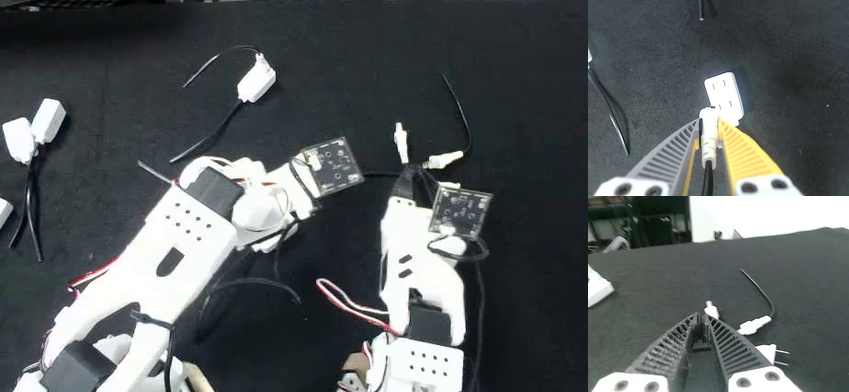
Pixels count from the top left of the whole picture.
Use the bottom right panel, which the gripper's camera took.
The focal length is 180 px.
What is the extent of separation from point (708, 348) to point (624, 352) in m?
0.103

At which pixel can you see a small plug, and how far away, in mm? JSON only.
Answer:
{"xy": [710, 309], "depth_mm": 258}

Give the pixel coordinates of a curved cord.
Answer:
(763,291)

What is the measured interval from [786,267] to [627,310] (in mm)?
294

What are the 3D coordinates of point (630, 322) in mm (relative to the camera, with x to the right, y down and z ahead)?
(-123, 44, 267)

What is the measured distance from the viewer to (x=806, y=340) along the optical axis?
239mm

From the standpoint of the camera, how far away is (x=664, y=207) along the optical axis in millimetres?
1445

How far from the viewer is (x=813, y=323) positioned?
0.259m

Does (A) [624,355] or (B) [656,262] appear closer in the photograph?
(A) [624,355]

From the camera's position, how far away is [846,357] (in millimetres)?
220

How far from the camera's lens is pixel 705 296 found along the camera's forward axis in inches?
11.98

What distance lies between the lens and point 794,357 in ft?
0.732

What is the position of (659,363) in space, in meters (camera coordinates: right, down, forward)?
(-0.026, 0.033, 0.086)

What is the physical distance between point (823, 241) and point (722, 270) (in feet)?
0.874

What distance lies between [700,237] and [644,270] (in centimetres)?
134.5

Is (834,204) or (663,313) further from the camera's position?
(834,204)

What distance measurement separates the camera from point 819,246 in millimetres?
423

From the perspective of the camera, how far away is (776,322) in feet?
0.861

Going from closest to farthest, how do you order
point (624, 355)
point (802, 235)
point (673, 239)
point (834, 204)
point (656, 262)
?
point (624, 355) < point (656, 262) < point (802, 235) < point (834, 204) < point (673, 239)
